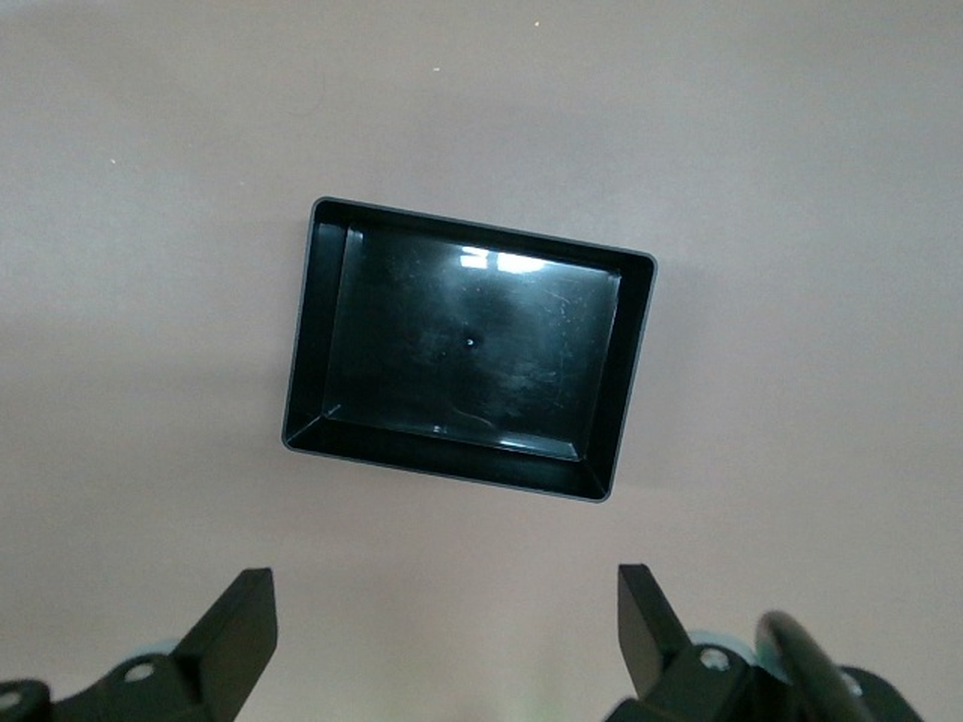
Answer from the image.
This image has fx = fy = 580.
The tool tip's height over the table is 49.0 centimeters.
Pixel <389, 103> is 0.0 centimeters above the table.
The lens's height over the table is 64.5 centimeters.
